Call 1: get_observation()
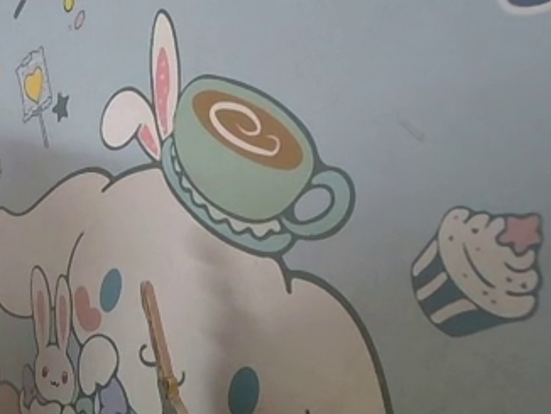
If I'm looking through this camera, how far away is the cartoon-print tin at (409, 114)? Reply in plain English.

The cartoon-print tin at (409, 114) sits about 84 millimeters away.

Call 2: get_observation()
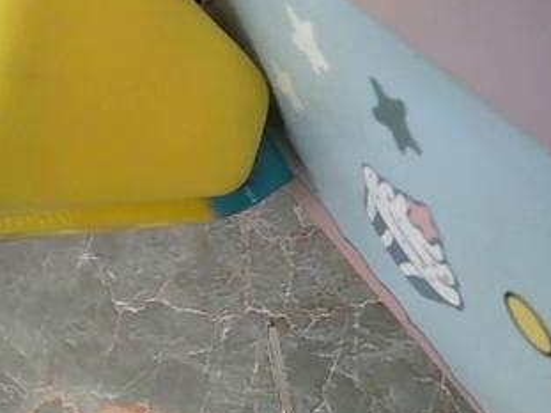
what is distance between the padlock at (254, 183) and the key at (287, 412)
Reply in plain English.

Somewhere around 82 millimeters.

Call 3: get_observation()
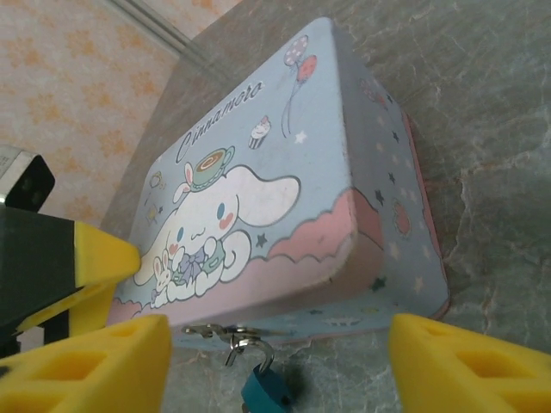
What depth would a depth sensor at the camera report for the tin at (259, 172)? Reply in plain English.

It's 139 millimeters away.

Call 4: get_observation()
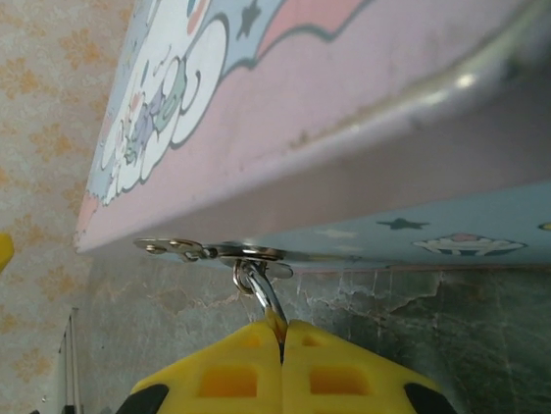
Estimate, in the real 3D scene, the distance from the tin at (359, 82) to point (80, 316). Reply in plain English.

approx 610 millimeters

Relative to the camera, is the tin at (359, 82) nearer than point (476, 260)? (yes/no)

Yes

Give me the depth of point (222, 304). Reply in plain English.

I'd say 197 millimeters.

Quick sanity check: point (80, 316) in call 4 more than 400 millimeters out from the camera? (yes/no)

Yes

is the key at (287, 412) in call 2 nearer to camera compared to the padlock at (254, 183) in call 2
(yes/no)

No

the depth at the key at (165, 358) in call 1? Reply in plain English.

Maybe 102 millimeters.

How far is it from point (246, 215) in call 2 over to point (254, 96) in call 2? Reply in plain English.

Roughly 102 millimeters in a straight line.

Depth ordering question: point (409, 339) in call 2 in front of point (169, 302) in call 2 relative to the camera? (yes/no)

Yes

